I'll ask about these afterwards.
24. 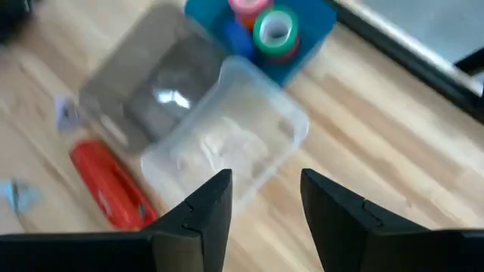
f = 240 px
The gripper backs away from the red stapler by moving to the right.
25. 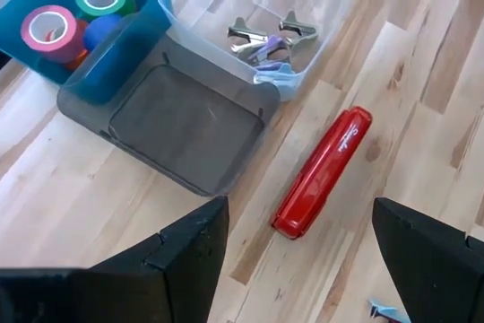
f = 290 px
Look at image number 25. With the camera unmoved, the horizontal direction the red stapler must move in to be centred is left.
